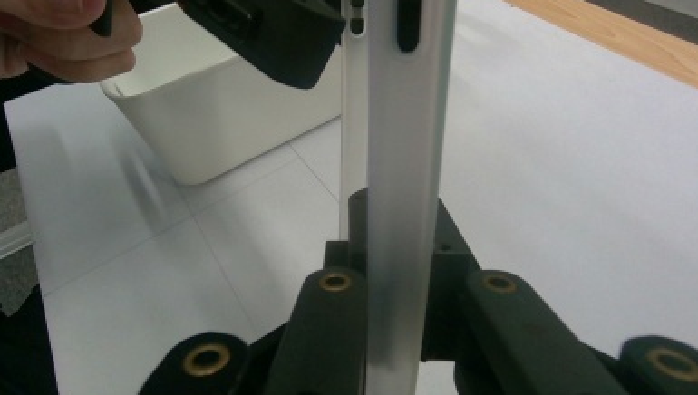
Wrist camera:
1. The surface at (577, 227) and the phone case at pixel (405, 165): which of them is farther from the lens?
The surface at (577, 227)
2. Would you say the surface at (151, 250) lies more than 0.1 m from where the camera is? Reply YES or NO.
YES
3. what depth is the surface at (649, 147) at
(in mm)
289 mm
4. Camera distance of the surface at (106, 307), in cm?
25.4 cm
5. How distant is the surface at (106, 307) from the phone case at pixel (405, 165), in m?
0.262 m
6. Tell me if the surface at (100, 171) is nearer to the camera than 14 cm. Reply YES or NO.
NO
